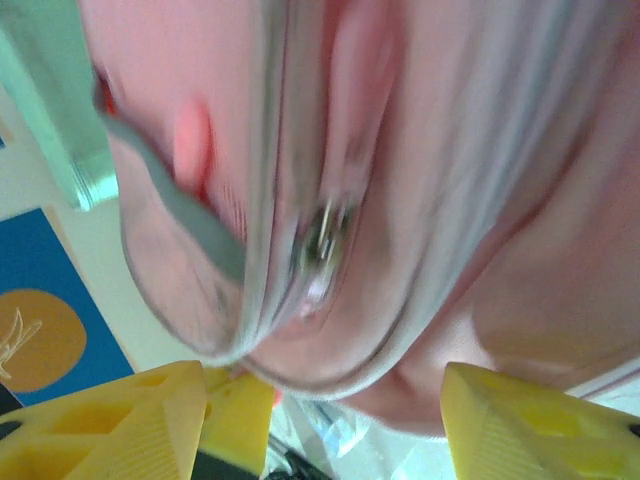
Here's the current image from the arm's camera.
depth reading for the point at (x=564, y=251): 74 millimeters
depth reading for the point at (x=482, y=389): 76 millimeters
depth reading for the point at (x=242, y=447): 161 millimeters
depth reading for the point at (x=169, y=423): 75 millimeters
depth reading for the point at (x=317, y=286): 89 millimeters
